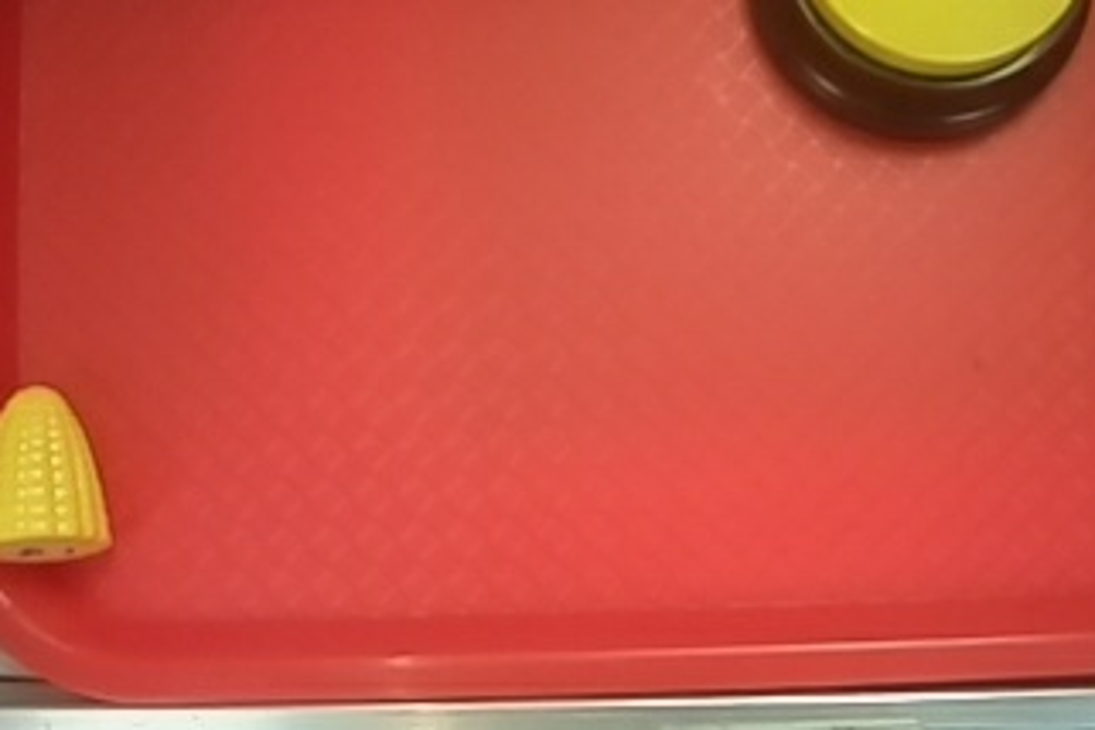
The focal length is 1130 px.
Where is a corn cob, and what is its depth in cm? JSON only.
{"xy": [42, 479], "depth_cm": 29.7}
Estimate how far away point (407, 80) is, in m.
0.324
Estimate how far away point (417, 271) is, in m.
0.322
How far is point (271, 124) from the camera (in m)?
0.323
